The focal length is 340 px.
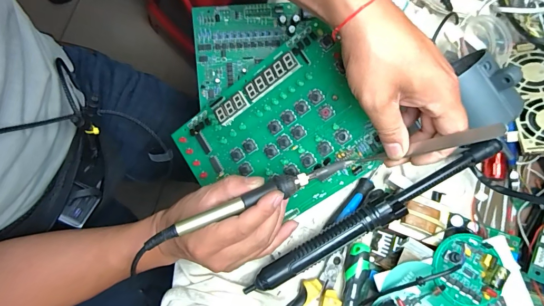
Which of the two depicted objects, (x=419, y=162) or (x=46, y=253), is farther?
(x=46, y=253)

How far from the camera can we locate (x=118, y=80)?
1.773 feet

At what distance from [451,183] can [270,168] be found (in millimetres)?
222

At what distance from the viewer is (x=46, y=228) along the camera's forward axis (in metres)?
0.386

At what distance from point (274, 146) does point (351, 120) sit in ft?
0.279

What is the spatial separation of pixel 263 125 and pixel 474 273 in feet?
0.866

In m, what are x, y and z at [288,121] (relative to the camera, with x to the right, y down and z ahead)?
(0.018, -0.034, 0.364)

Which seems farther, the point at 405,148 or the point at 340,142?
the point at 340,142

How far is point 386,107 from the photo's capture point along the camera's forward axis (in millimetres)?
268

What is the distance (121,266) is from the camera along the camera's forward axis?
356mm

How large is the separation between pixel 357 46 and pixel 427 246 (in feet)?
0.760

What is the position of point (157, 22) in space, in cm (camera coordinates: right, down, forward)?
(-34.9, -39.7, 104.0)

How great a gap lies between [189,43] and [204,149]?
72.9 cm

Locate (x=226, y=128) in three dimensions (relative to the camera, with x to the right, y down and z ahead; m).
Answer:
(-0.051, -0.027, 0.388)

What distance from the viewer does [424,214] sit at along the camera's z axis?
1.215 feet

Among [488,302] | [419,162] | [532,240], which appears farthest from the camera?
[532,240]

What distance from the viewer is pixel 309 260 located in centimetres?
35.6

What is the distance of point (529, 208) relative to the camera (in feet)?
1.370

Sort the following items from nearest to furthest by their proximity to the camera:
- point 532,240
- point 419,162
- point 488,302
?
point 419,162 < point 488,302 < point 532,240

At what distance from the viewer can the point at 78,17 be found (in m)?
1.134

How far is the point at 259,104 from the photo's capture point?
0.375 meters

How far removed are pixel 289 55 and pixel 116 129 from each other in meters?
0.315

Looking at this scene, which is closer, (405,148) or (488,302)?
(405,148)
